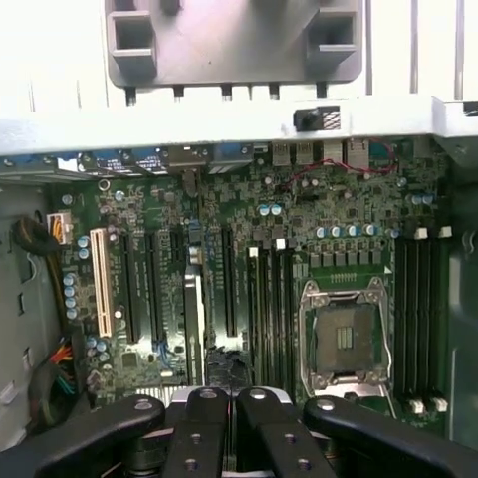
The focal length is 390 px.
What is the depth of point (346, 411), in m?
0.099
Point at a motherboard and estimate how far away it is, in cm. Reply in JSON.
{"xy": [286, 269], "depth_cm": 32.3}
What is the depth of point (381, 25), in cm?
32.3
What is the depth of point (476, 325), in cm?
30.4
